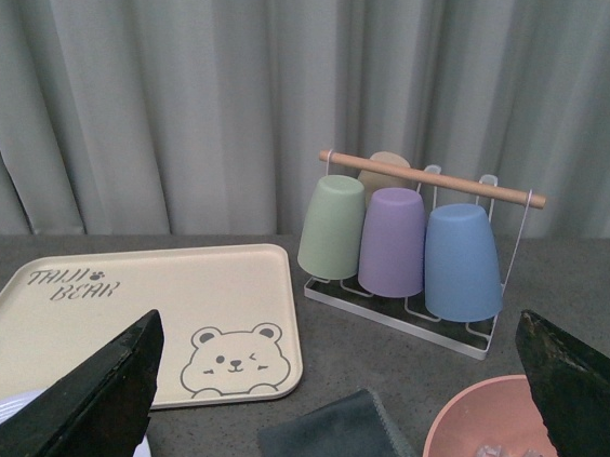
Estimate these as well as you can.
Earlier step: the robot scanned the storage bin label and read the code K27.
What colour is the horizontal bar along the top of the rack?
Light brown
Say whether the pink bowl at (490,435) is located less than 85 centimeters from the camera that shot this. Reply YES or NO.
YES
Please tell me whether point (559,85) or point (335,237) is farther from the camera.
point (559,85)
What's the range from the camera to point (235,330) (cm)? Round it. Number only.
51
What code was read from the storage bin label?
K27
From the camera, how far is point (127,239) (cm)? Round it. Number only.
69
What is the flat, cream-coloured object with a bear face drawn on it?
It is a tray or board with rounded corners.
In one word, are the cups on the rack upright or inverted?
Inverted
